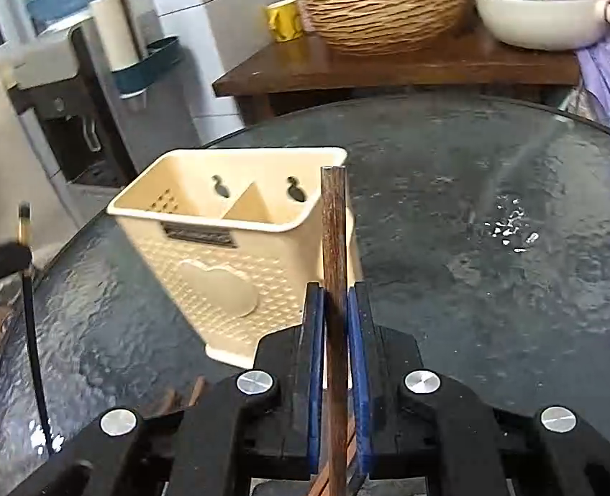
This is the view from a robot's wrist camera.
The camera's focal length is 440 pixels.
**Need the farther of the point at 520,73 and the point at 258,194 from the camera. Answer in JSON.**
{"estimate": "point at 520,73"}

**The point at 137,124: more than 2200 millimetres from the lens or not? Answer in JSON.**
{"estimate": false}

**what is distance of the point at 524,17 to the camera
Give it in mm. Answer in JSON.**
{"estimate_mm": 607}

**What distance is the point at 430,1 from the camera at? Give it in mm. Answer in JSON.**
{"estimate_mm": 712}

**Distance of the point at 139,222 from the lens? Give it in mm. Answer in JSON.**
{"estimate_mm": 257}

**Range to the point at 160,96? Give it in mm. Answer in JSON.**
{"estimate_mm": 1041}

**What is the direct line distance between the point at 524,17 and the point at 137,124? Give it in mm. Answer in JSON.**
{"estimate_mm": 881}

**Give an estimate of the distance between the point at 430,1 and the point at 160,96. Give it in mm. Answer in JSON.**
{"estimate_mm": 697}

